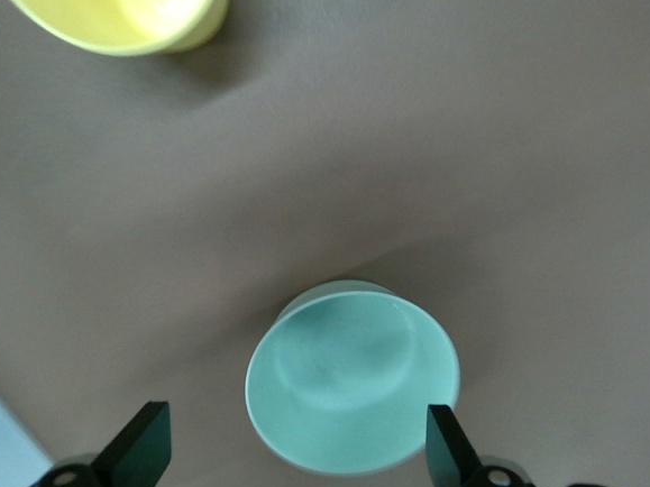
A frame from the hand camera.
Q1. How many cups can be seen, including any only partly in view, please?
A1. Two cups

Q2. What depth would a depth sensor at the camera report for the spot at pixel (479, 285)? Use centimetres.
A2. 27.6

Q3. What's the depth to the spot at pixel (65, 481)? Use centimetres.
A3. 10.2

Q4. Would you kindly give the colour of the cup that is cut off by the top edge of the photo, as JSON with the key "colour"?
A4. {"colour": "yellow"}

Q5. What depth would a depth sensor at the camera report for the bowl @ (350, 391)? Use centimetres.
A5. 28.7

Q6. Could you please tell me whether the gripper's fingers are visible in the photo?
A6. Yes, the gripper's fingers are visible at the bottom of the photo.

